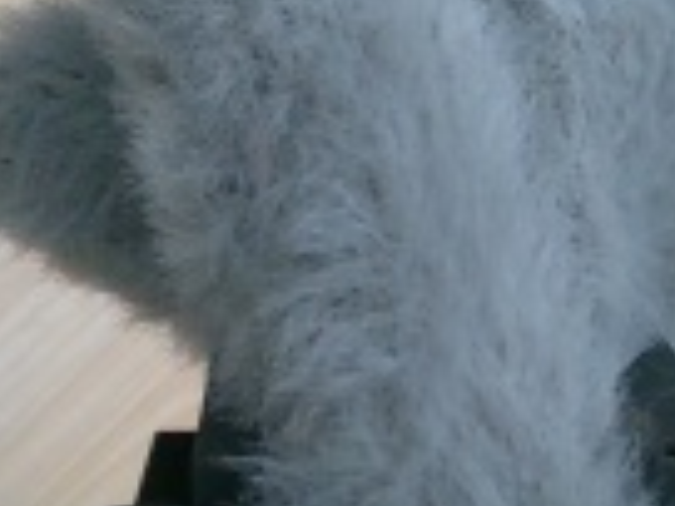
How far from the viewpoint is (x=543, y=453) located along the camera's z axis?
0.255 ft

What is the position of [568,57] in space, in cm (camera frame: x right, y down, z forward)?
(1.9, -1.6, 9.1)

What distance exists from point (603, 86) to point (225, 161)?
34mm

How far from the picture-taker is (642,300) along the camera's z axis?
0.332ft

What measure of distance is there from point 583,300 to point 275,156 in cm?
2.9

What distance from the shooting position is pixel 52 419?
288 mm

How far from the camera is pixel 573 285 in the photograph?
8.8 cm

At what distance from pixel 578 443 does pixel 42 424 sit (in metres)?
0.232

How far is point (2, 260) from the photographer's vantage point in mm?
307

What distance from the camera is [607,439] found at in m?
0.081

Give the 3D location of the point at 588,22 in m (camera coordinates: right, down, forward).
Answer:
(0.021, -0.019, 0.091)

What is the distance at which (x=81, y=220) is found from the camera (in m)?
0.103

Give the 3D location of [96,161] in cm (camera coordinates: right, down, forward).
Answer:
(-2.2, -0.8, 10.0)

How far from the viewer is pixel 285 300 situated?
0.262 feet

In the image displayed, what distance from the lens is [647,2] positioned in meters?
0.094
